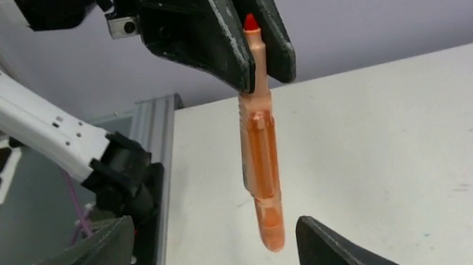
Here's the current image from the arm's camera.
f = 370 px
- Do you need to move left to be aligned with the thick orange marker?
a: No b: Yes
- a
- Quick one: depth of the thick orange marker?
a: 5.9in b: 3.5in
- a
- How far forward of the tool tip is the red nib, along the tool axis?
a: 1.2in b: 1.8in
- b
